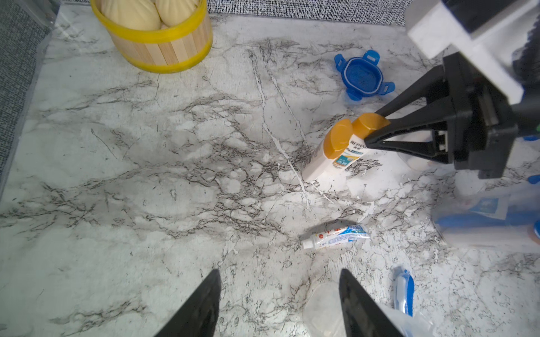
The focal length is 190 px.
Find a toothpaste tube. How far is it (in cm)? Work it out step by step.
Position in the image: (346, 234)
Edges: (302, 243), (364, 231)
Apparent span = √((364 − 302)² + (243 − 231)²) = 63 px
Real span ≈ 9.2 cm
Distance from the camera = focal length × real span / apparent span = 190 × 9.2 / 63 = 27.7 cm
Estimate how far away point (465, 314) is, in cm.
27.2
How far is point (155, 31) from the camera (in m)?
0.263
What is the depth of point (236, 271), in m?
0.247
